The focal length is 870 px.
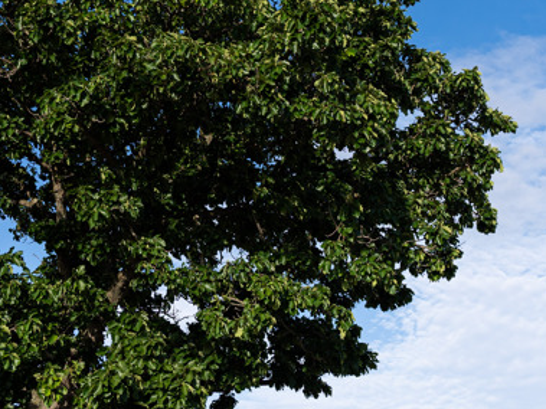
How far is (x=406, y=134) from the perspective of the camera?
21.4 meters

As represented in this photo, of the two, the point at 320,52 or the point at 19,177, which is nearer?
the point at 320,52

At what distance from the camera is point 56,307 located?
18.7 m

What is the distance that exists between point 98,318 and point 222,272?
3.14 m

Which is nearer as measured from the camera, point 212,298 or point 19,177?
point 212,298

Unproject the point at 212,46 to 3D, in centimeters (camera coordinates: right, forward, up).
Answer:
(-123, 1799, 326)

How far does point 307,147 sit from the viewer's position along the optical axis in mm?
19649

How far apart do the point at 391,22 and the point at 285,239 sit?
5901 mm

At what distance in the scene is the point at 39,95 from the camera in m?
20.3

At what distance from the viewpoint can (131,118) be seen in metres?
18.9

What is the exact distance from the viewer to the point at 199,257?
20.9 m

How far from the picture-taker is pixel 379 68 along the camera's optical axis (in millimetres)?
20671

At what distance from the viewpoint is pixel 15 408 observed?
20.7 meters

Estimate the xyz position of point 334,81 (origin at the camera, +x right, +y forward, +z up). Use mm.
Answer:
(1305, 18113, 2577)

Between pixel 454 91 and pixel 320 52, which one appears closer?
pixel 320 52

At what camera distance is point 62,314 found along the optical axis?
61.6ft

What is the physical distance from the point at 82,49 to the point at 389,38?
22.8 ft

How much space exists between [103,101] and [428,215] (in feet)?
26.7

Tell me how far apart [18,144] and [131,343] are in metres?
5.82

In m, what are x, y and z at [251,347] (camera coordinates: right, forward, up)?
(-0.46, 19.38, -3.15)

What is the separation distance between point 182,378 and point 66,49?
7941 millimetres
